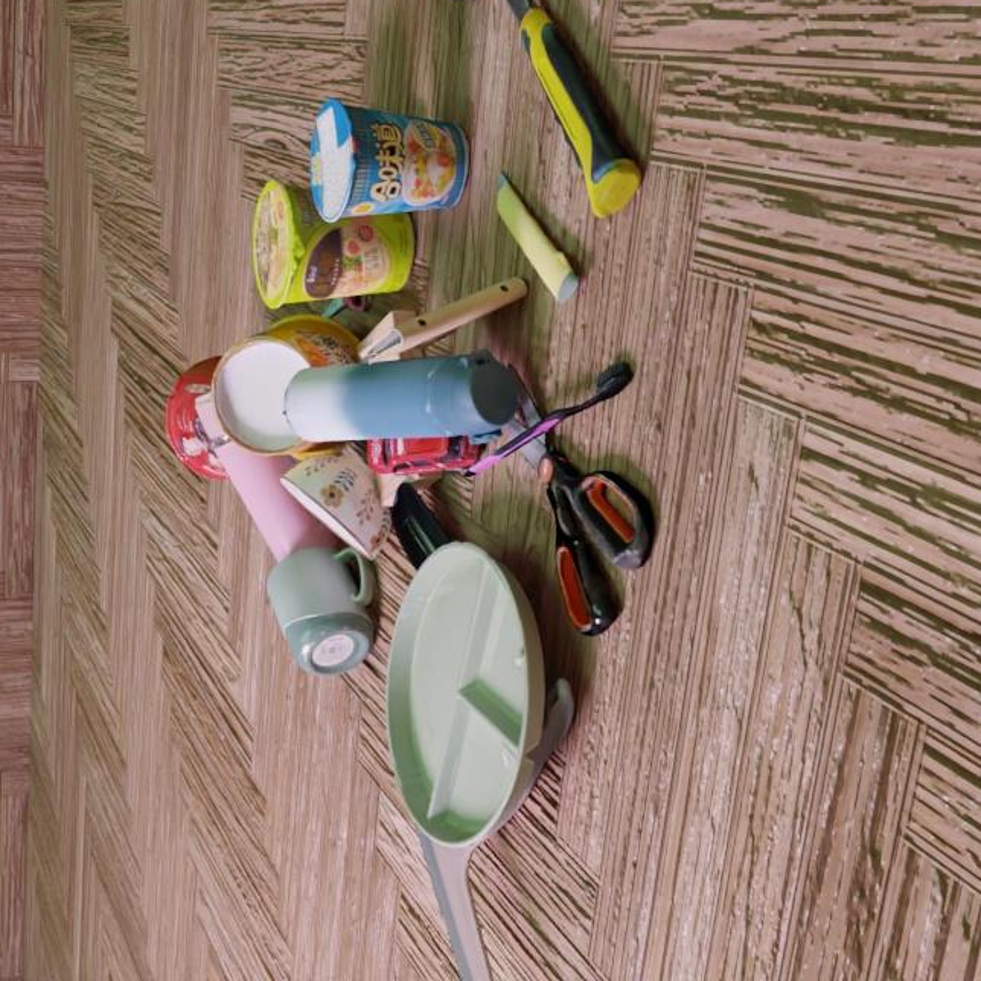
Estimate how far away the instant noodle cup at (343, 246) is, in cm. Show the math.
Edges: (251, 244), (416, 244)
True size across the view ≈ 14.7 cm
Size in pixels = 416 - 251 = 165 px
Focal length ≈ 1400 px
Depth = focal length * true size / size in pixels = 1400 * 14.7 / 165 = 124.7 cm
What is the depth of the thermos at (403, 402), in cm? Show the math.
Edges: (284, 399), (522, 394)
True size across the view ≈ 18.7 cm
Size in pixels = sqrt((522 - 284)^2 + (399 - 394)^2) = 238 px
Depth = focal length * true size / size in pixels = 1400 * 18.7 / 238 = 110.0 cm
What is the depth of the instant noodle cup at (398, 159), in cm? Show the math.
Edges: (309, 159), (467, 159)
True size across the view ≈ 13.0 cm
Size in pixels = 467 - 309 = 158 px
Depth = focal length * true size / size in pixels = 1400 * 13.0 / 158 = 115.2 cm
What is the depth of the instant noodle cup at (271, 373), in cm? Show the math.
Edges: (317, 315), (244, 446)
True size across the view ≈ 13.9 cm
Size in pixels = sqrt((317 - 244)^2 + (446 - 315)^2) = 150 px
Depth = focal length * true size / size in pixels = 1400 * 13.9 / 150 = 129.7 cm
